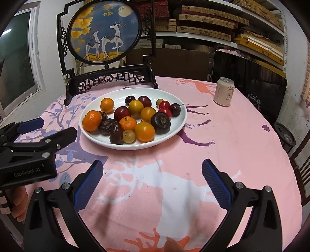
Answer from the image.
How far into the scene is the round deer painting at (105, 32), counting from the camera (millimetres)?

Maybe 321mm.

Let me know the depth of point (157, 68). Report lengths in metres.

It's 1.072m away.

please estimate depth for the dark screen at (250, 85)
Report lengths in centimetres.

Around 81.9cm.

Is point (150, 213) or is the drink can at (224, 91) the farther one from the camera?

The drink can at (224, 91) lies farther out.

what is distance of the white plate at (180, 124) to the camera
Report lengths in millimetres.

Roughly 228mm.

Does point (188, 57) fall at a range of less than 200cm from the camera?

Yes

